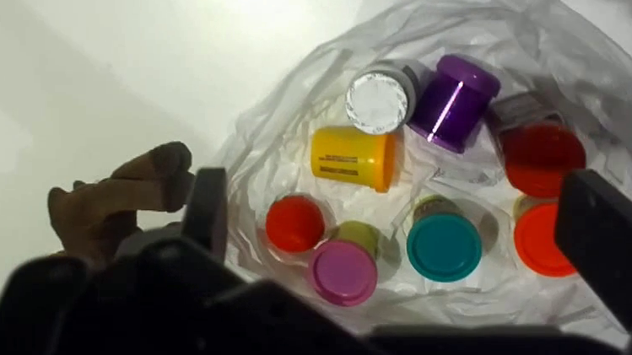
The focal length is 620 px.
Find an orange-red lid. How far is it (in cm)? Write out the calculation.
Position in the image: (542, 148)
Opposite edges: (538, 124), (552, 197)
Apparent span = sqrt((552 - 538)^2 + (197 - 124)^2) = 74 px
Physical span: about 4.4 cm
Depth = focal length * physical span / apparent span = 620 * 4.4 / 74 = 36.9 cm
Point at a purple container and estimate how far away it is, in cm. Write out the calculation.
Position in the image: (464, 87)
Opposite edges: (433, 142), (475, 65)
Apparent span = sqrt((475 - 433)^2 + (142 - 65)^2) = 88 px
Physical span: about 6.1 cm
Depth = focal length * physical span / apparent span = 620 * 6.1 / 88 = 43.0 cm
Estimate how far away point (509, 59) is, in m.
0.45
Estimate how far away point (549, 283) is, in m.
0.46
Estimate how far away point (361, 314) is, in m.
0.48
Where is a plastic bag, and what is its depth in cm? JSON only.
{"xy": [479, 9], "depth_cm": 44.4}
